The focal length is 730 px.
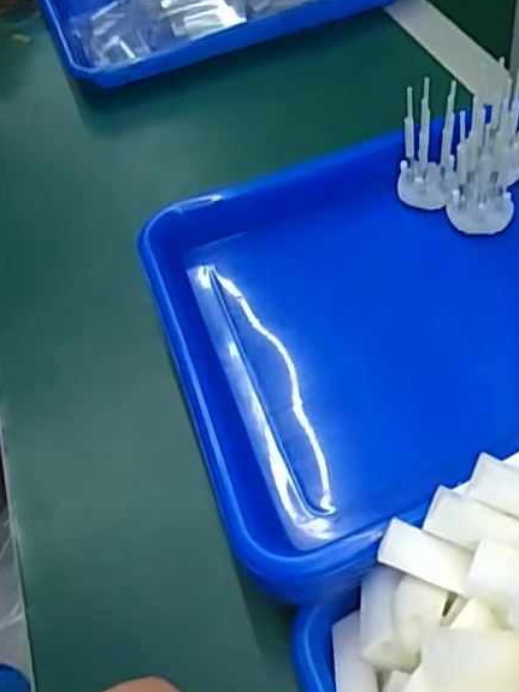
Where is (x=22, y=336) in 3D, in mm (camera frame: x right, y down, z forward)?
(-236, -11, 764)

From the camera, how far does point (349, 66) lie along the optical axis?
668mm

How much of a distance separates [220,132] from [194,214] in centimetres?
24.6

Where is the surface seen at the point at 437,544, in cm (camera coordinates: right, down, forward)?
(6.8, 7.5, 27.0)

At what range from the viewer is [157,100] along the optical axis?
657 millimetres

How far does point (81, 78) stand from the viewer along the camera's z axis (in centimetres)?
65.1

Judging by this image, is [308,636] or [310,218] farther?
[310,218]

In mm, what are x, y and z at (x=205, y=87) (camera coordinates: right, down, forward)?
(-47, -236, 660)

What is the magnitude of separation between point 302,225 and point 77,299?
345 mm

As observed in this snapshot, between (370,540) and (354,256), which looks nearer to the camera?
(370,540)

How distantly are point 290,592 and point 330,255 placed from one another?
0.236 m

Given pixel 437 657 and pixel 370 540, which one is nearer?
pixel 437 657

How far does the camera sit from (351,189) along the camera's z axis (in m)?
0.455

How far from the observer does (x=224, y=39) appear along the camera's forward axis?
66.5 centimetres

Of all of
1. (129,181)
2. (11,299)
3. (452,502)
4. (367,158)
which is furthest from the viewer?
(11,299)

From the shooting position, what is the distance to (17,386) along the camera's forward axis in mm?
778

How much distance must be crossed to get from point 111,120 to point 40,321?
0.224 meters

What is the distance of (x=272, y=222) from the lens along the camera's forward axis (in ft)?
1.499

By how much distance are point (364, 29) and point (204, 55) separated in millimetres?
155

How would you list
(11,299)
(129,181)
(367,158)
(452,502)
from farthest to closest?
(11,299) > (129,181) > (367,158) > (452,502)

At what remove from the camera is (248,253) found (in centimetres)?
46.3

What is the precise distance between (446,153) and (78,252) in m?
0.405

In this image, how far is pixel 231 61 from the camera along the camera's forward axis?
0.663 meters
